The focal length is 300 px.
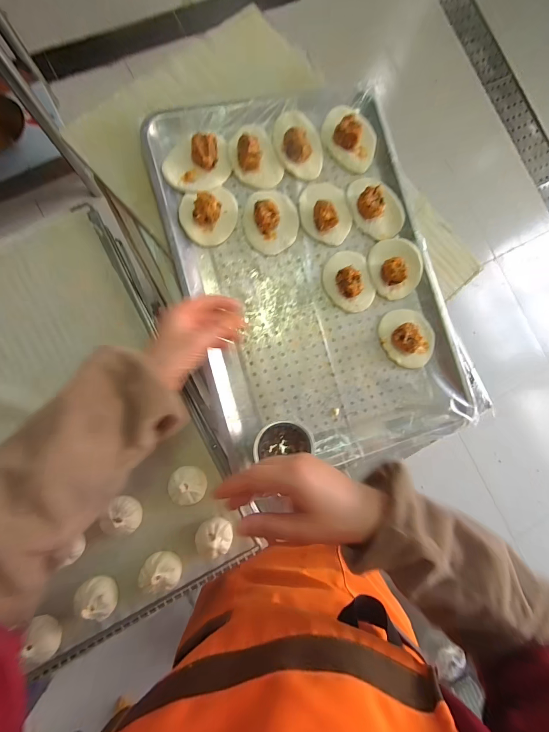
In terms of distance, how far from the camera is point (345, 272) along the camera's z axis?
1.500ft

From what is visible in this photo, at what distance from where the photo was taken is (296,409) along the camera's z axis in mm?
461

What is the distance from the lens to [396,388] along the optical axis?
483mm

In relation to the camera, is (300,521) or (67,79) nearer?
(300,521)

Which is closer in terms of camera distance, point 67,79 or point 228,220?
point 228,220

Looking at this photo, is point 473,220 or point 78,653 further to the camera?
point 473,220

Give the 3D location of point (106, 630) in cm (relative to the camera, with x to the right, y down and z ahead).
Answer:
(-24.3, 38.3, 43.6)

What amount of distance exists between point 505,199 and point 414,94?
0.728 metres

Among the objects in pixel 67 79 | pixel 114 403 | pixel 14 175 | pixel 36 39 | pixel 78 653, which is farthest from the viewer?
pixel 36 39

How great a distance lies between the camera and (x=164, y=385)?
0.278 meters

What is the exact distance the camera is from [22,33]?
1.281 m

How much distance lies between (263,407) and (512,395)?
5.619 ft

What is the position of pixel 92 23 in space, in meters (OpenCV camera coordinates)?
(-0.829, -1.557, 1.366)

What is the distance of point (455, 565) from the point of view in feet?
0.805

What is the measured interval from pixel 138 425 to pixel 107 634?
404 mm

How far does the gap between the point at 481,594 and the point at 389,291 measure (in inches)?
15.42

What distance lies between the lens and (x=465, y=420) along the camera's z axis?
47.1 cm

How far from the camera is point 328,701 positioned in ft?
0.569

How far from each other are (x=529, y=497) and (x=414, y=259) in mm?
1704

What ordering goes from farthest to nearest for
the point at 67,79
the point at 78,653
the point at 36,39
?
the point at 36,39 → the point at 67,79 → the point at 78,653

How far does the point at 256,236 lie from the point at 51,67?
55.34 inches

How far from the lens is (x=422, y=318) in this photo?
1.622 ft

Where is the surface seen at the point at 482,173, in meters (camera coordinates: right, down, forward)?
(1.043, -0.965, 1.507)
